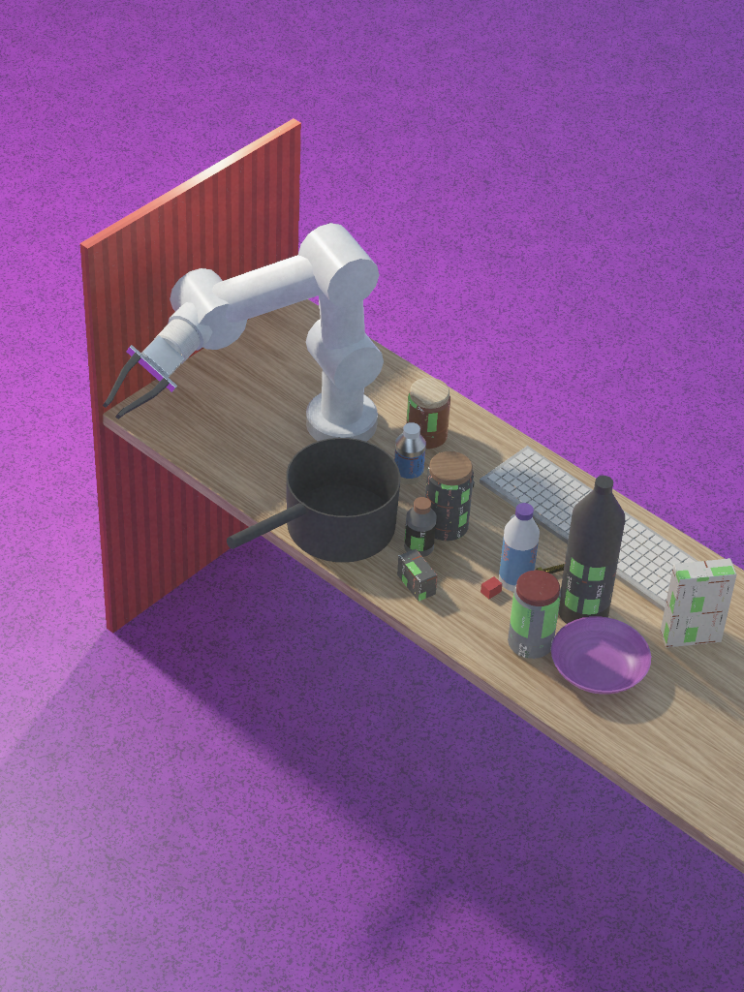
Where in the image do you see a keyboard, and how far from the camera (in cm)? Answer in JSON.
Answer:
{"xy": [554, 512], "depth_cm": 385.8}

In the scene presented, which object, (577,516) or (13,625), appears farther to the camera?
(13,625)

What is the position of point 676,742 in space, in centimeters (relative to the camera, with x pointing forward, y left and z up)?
(351.5, -49.7, -40.2)

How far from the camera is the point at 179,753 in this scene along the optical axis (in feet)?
13.861

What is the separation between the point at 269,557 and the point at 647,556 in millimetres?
1081

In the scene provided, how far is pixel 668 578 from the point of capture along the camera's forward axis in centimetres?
375.3

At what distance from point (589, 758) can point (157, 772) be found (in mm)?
1040

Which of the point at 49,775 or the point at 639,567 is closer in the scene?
the point at 639,567

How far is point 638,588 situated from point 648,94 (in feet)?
8.317

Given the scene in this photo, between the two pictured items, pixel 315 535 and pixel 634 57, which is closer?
pixel 315 535

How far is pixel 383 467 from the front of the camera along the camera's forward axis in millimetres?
3834

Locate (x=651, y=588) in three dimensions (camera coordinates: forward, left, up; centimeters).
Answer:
(373.5, -48.4, -16.0)

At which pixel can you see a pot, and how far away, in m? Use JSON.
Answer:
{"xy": [336, 501], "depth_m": 3.875}

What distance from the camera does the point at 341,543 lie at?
3739 millimetres

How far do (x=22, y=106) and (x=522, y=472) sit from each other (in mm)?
2407

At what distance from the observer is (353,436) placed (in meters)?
3.959

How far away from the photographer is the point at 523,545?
12.006 ft

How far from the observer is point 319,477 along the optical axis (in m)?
3.880

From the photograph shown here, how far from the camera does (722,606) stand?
3609 mm
